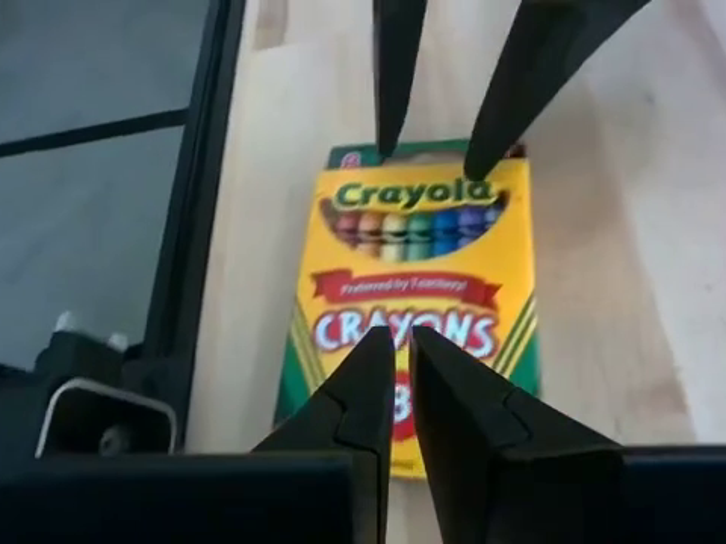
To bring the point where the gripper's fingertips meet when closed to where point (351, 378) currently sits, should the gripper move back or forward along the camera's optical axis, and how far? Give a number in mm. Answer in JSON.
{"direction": "back", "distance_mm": 29}

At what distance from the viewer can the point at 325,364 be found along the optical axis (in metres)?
0.13

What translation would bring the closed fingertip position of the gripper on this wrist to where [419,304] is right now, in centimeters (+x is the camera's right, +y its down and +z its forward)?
(0.5, -0.9, 2.5)

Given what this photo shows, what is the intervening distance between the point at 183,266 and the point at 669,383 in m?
0.16

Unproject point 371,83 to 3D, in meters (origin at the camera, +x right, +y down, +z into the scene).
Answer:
(0.003, -0.076, 0.200)

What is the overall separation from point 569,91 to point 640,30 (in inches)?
1.51

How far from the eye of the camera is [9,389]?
0.11 metres

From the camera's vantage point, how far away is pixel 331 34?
219mm

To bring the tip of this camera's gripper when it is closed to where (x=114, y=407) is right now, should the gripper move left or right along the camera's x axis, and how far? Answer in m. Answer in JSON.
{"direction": "left", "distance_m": 0.073}

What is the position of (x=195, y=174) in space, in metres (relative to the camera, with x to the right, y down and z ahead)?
(-0.067, -0.039, 0.198)

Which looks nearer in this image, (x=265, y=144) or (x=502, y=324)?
(x=502, y=324)

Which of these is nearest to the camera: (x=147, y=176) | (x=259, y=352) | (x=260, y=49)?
(x=259, y=352)

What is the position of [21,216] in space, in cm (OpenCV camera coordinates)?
(-92.7, -15.0, 133.9)

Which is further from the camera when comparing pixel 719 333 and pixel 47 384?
pixel 719 333

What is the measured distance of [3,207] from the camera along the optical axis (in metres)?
1.37

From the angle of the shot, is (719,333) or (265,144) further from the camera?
(265,144)

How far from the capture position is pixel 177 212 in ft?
0.62

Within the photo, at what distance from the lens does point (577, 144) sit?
16.7 centimetres

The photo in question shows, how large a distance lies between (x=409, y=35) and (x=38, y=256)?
1417mm

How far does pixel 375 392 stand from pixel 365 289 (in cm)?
6.6

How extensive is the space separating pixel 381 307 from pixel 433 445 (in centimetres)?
5.5

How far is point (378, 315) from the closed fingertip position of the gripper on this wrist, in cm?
2.8

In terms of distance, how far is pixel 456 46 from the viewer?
0.20m

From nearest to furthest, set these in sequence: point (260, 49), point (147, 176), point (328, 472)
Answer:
point (328, 472) → point (260, 49) → point (147, 176)

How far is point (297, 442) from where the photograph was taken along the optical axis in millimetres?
61

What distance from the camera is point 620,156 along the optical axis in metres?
0.16
